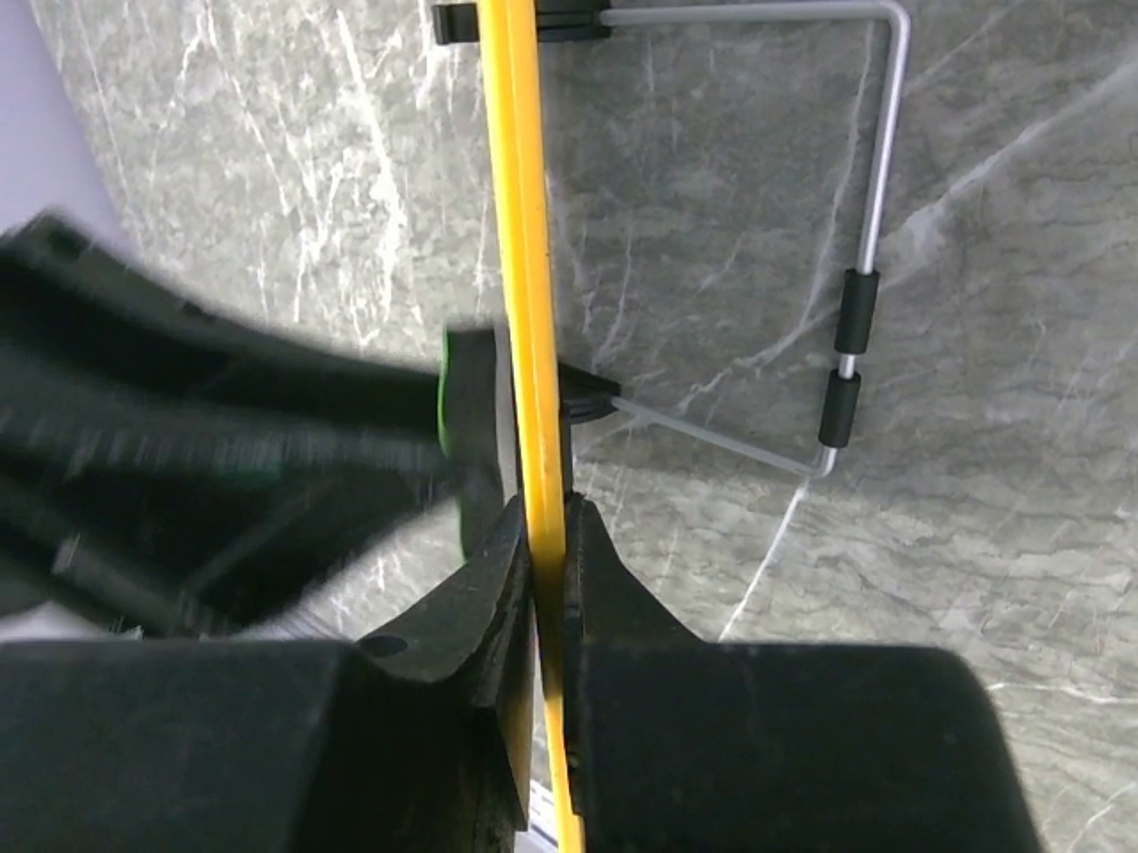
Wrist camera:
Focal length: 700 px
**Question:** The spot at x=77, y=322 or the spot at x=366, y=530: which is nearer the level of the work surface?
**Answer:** the spot at x=366, y=530

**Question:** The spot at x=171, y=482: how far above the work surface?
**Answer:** 0.185 meters

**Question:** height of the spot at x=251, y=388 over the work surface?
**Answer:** 0.157 meters

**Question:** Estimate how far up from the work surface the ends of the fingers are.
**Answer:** 0.135 meters

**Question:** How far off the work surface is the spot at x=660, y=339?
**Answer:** 0.000 meters

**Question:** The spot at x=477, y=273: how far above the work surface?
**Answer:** 0.000 meters

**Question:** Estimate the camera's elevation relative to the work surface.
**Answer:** 0.220 meters

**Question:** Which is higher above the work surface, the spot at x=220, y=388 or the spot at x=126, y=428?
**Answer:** the spot at x=126, y=428

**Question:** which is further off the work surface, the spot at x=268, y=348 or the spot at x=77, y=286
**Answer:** the spot at x=77, y=286

